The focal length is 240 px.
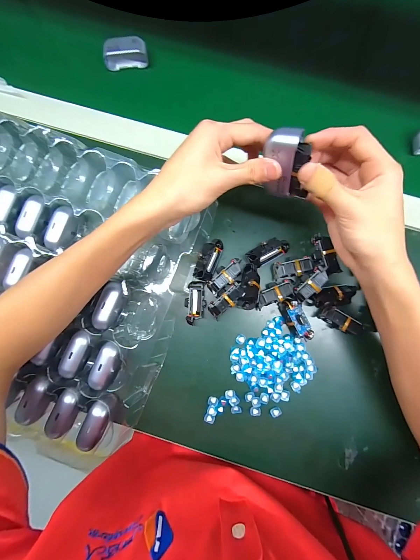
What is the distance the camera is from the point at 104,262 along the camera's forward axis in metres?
0.234

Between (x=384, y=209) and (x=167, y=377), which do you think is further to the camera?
(x=167, y=377)

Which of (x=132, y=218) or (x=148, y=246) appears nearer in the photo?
(x=132, y=218)

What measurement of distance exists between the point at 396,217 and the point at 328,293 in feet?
0.360

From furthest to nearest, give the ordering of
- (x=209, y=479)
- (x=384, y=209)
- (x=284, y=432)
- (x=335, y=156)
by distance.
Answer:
(x=284, y=432) > (x=209, y=479) > (x=335, y=156) > (x=384, y=209)

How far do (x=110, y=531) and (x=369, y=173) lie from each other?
0.372 metres

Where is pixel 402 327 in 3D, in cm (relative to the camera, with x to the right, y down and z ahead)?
(18.2, 4.4, 22.8)

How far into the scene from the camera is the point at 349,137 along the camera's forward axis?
0.203 meters

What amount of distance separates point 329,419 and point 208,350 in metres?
0.170

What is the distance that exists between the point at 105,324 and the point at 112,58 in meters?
0.372

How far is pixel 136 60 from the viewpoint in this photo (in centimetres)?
34.5

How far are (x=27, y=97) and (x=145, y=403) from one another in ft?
1.495

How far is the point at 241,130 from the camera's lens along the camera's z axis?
215mm

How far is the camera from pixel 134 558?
17.3cm

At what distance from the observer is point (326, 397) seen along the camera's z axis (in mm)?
300

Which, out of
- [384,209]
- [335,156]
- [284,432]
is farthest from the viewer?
[284,432]

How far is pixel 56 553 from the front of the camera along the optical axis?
6.36 inches

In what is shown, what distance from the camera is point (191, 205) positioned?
22.2 cm

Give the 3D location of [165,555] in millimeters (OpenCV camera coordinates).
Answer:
(-34, 209, 183)

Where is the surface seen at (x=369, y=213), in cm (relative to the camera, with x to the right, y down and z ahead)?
(13.4, -5.6, 20.3)

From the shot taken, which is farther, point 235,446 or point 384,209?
point 235,446

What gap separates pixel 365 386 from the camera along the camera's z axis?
0.998 feet

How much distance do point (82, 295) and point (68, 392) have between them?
0.128m
